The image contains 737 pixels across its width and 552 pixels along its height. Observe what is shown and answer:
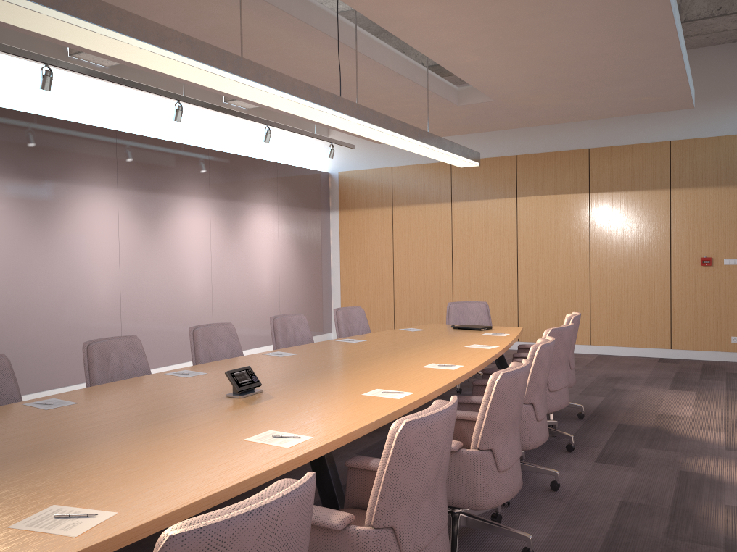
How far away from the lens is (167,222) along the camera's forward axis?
8.31 metres

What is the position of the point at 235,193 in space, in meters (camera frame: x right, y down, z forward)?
(-1.95, -1.21, 9.44)

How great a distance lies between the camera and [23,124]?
21.7 feet

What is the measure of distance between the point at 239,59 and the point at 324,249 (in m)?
8.23

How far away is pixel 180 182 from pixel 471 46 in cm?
486

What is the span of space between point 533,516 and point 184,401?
2034 millimetres

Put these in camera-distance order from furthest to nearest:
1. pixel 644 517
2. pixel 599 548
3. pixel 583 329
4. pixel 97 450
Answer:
pixel 583 329, pixel 644 517, pixel 599 548, pixel 97 450

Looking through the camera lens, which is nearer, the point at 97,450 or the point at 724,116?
the point at 97,450

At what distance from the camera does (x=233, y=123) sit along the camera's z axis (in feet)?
32.5

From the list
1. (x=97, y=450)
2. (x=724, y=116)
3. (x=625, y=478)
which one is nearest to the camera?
(x=97, y=450)

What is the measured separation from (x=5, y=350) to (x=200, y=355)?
8.81 ft

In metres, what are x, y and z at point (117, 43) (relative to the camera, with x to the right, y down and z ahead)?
(-1.05, -0.98, 2.71)

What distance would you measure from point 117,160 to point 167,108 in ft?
4.76

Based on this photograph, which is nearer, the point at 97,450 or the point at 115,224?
the point at 97,450

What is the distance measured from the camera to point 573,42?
193 inches

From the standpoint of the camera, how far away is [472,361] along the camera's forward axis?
447 cm

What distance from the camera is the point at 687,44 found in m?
8.58

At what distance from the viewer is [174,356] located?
8.41 m

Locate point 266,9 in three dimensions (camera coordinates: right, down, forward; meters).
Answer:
(-0.66, -1.72, 4.16)

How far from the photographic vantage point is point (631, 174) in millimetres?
9186

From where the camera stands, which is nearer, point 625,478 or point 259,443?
point 259,443

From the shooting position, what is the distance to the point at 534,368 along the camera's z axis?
3.80 m

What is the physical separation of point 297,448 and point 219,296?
6937 mm
